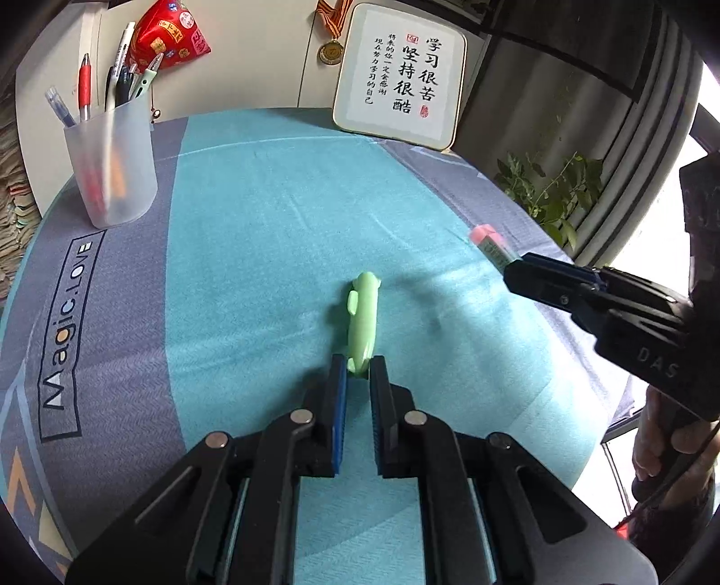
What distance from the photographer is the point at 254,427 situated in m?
0.10

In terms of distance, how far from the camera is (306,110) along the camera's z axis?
387 mm

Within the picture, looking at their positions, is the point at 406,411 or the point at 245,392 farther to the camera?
the point at 245,392

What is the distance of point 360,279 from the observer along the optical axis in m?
0.15

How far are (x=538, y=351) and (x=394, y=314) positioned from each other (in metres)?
0.11

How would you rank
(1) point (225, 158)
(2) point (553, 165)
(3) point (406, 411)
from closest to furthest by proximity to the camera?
(3) point (406, 411)
(1) point (225, 158)
(2) point (553, 165)

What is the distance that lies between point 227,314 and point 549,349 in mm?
214

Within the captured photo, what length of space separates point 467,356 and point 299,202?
0.17 m

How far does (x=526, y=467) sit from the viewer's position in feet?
0.17

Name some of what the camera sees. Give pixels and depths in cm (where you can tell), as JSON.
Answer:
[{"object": "frosted pen cup", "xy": [112, 166]}, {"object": "eraser", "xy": [490, 243], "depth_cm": 14.5}, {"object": "pale green highlighter pen", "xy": [362, 322], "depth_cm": 13.6}, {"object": "teal tablecloth", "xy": [269, 202], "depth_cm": 20.0}]

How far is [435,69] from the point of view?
311mm

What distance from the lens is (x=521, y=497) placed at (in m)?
0.04

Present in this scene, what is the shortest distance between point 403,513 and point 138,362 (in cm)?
14.1

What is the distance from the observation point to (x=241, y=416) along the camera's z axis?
10.2 centimetres

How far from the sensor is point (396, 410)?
84 mm

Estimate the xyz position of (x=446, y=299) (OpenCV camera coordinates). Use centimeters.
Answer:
(5.5, 0.4, 17.4)

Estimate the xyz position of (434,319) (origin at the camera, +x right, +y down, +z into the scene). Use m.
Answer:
(0.044, 0.015, 0.161)

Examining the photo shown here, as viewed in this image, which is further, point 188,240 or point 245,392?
point 188,240
